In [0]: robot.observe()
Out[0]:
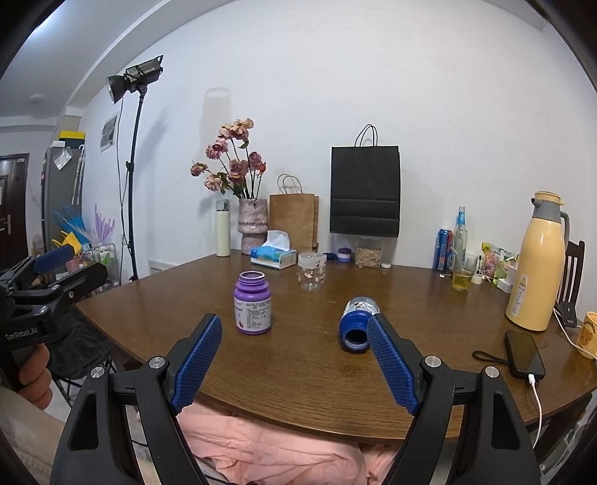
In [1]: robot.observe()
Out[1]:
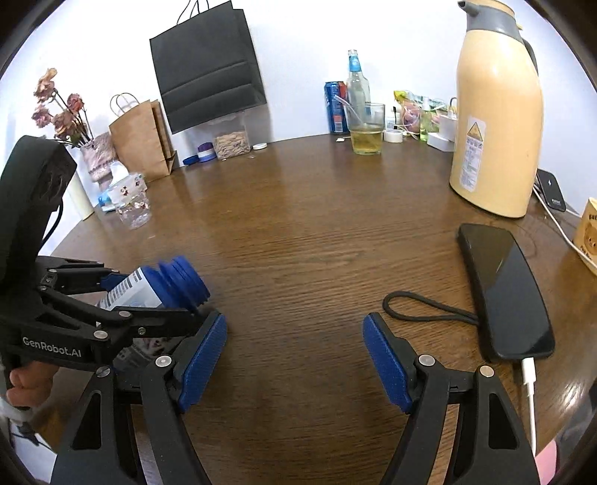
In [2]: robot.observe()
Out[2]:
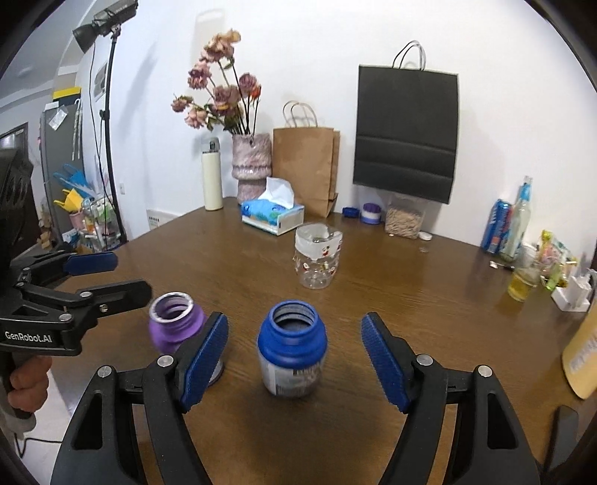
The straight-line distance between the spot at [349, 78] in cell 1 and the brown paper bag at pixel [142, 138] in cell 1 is 64.4 centimeters.
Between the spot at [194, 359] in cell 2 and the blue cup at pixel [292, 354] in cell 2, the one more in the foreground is the spot at [194, 359] in cell 2.
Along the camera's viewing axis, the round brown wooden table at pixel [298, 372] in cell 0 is 27.9 centimeters out.
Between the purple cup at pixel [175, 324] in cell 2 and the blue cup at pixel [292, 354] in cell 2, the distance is 9.9 centimeters.
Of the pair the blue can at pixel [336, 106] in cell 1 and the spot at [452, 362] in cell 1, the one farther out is the blue can at pixel [336, 106] in cell 1.
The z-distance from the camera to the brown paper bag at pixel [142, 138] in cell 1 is 53.1 centimeters.
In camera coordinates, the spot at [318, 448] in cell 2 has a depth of 15.5 centimeters.
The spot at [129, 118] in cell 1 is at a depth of 48.7 centimeters.
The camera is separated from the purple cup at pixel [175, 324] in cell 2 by 16.7 centimeters.
